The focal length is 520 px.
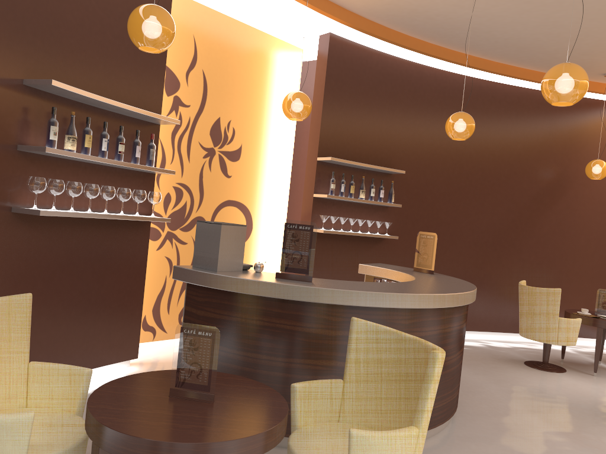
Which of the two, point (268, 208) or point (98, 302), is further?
point (268, 208)

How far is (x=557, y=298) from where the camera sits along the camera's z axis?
6.07 m

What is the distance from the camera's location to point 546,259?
8.03 metres

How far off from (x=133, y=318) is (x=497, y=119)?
5.87 meters

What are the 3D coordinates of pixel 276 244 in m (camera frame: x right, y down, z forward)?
(-0.35, 0.24, 7.07)

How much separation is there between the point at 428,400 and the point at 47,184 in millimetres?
2919

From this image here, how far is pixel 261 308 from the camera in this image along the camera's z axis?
3.47 m

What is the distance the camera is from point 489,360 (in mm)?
6521

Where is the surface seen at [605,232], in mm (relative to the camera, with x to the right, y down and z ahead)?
(4700, 87, 8165)

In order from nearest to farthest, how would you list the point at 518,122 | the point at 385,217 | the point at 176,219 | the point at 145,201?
the point at 145,201 < the point at 176,219 < the point at 385,217 < the point at 518,122

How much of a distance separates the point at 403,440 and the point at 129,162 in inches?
131

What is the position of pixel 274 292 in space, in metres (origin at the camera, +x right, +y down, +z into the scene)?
(-0.18, 0.43, 3.40)

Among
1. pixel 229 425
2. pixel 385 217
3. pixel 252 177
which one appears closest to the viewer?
pixel 229 425

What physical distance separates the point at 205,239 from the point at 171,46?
2868 mm

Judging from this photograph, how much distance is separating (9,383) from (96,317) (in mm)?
1814

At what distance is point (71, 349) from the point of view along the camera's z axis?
417 centimetres

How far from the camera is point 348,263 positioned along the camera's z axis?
6.83 meters

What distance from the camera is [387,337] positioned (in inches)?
111

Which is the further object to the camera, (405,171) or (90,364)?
(405,171)

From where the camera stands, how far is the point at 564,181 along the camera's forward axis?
804 cm

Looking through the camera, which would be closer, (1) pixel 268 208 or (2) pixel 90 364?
(2) pixel 90 364

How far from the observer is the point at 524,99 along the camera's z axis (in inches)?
309

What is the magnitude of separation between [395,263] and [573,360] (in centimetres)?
265
